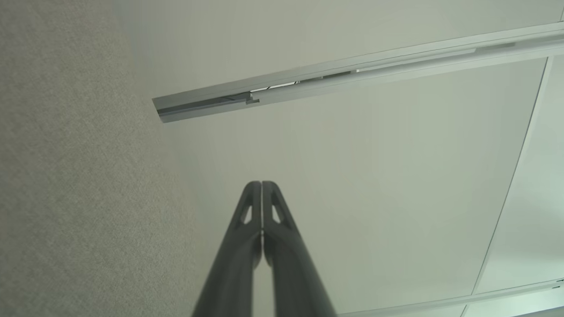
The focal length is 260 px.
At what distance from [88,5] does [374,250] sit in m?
1.009

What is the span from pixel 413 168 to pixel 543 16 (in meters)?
0.458

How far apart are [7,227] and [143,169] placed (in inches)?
5.68

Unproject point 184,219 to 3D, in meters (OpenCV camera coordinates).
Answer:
(-0.132, 0.083, 0.346)

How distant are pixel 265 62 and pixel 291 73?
0.225 feet

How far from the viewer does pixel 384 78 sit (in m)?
0.671

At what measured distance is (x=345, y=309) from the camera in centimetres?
111.7

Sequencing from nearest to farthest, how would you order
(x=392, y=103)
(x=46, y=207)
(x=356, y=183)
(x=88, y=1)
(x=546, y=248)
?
(x=46, y=207) < (x=88, y=1) < (x=392, y=103) < (x=356, y=183) < (x=546, y=248)

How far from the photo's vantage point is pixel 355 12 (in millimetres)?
592

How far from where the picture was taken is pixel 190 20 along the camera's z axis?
0.572 meters

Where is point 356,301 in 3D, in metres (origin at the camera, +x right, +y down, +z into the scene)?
(0.315, 0.605, 1.097)

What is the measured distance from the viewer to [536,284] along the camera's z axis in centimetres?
112.5

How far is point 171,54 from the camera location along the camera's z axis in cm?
60.3

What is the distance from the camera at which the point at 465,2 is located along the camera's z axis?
0.599 m

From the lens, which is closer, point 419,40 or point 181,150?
point 419,40

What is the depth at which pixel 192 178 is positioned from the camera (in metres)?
0.772

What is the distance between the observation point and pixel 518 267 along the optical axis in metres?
1.061

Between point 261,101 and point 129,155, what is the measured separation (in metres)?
0.472

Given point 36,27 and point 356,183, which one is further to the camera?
point 356,183

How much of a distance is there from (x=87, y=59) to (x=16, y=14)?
6.2cm

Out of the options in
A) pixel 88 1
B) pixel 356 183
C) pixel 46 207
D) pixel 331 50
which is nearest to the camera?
pixel 46 207

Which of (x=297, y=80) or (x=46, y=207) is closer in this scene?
(x=46, y=207)

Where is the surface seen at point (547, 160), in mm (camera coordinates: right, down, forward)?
(817, 6, 822)
